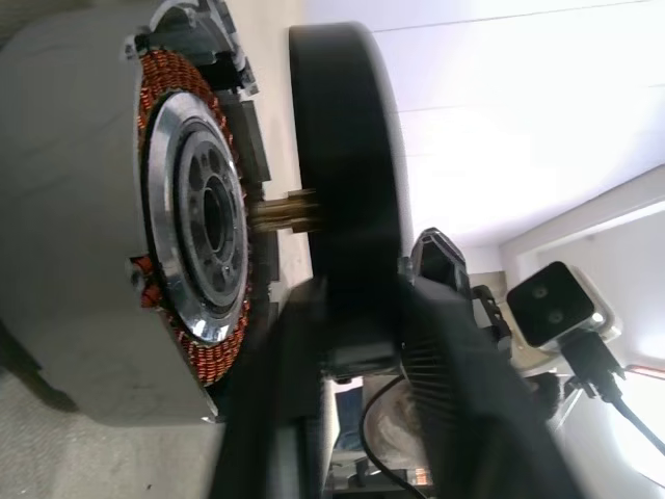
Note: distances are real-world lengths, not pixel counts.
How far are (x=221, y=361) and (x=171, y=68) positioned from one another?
0.243ft

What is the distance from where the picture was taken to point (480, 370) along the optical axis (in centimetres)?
6.5

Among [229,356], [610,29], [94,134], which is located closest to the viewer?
[94,134]

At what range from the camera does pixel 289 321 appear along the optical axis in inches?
3.33

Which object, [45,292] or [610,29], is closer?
[45,292]

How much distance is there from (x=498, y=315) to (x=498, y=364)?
0.172m

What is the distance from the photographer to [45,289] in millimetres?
66

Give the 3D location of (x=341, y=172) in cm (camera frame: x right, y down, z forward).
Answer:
(0.2, -1.6, 8.1)

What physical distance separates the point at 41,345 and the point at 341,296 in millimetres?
56

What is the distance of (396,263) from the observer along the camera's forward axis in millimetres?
83

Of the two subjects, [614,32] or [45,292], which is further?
[614,32]

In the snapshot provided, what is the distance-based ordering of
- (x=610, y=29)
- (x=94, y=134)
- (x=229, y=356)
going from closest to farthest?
(x=94, y=134)
(x=229, y=356)
(x=610, y=29)

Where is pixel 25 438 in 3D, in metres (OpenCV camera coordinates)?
(-0.060, 0.036, 0.078)

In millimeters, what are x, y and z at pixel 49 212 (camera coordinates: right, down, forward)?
(-44, -6, 63)

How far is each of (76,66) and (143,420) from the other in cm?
7.1

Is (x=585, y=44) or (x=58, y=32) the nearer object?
(x=58, y=32)

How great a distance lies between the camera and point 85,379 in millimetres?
77

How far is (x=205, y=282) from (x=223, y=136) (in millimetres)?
51

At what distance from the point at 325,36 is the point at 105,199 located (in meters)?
0.061

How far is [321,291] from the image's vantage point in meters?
0.094

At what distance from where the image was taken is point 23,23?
78 mm

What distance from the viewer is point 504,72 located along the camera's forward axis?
965 millimetres

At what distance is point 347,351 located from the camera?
9.0 centimetres
